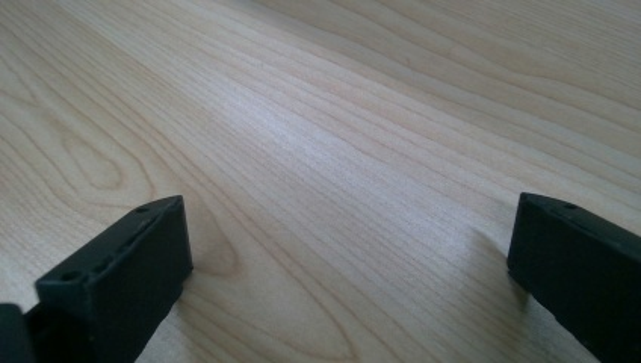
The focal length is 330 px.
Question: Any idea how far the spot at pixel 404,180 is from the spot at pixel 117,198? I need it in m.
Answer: 0.094 meters

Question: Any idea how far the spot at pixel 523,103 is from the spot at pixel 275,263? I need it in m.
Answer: 0.109 meters

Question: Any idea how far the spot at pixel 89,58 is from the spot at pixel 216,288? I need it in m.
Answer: 0.111 meters

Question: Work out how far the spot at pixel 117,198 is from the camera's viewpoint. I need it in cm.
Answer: 10.6 centimeters

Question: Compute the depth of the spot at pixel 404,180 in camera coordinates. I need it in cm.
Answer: 10.9 centimeters

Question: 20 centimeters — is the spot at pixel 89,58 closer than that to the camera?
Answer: yes

